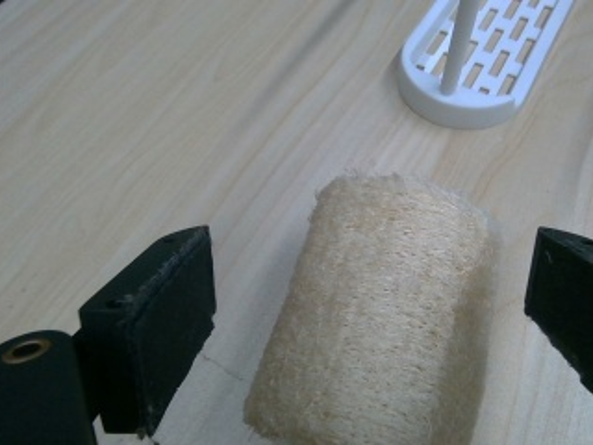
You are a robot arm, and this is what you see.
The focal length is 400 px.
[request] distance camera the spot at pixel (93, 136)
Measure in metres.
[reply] 0.221 metres
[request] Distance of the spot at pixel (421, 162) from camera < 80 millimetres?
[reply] no
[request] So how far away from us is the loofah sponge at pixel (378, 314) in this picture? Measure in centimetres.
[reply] 9.9 centimetres
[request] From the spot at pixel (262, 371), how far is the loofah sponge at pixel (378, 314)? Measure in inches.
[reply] 1.4 inches
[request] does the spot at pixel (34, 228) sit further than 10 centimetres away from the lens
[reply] yes
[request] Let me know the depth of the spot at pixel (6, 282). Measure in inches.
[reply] 7.4 inches
